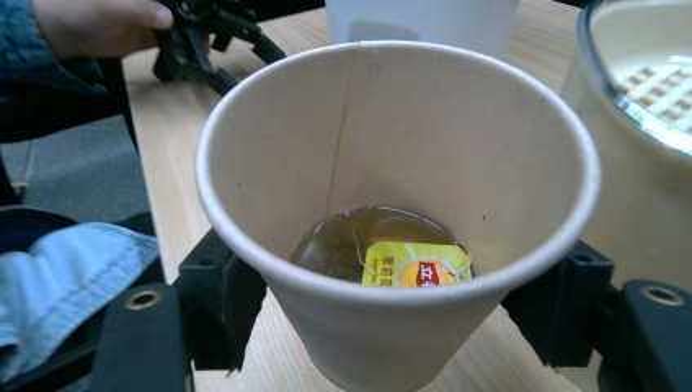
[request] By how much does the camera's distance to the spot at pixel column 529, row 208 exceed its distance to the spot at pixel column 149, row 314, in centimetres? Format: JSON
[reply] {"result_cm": 2.0}
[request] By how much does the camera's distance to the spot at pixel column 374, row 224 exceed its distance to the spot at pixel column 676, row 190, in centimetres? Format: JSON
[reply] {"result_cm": 4.1}
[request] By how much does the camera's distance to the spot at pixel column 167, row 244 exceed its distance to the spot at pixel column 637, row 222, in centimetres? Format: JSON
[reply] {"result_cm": 12.7}
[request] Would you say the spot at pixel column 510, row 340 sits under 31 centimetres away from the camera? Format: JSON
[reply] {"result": true}
